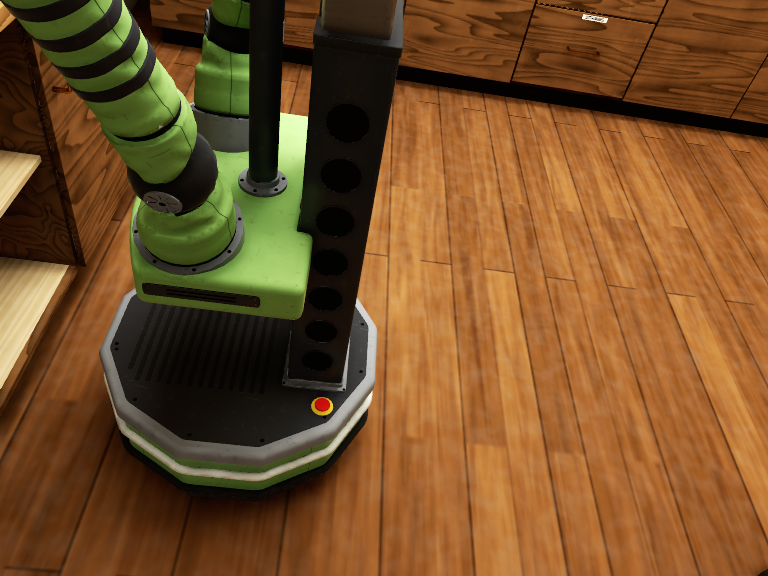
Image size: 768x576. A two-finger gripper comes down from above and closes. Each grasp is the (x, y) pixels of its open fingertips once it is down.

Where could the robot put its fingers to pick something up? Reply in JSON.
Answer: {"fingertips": [[309, 404], [335, 407]]}

